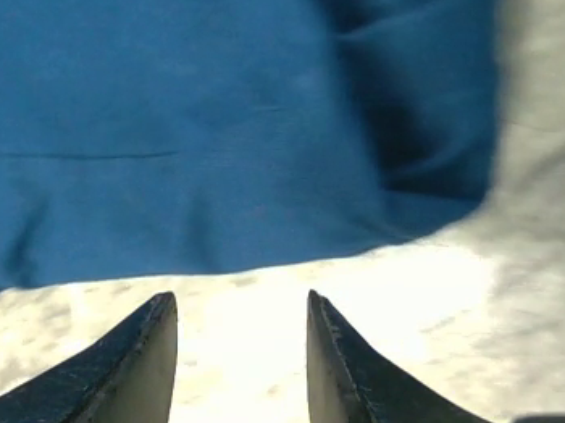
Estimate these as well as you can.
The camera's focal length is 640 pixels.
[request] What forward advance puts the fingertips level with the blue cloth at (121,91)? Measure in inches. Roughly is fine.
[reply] Around 4 in forward.
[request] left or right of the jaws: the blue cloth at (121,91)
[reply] The answer is left.
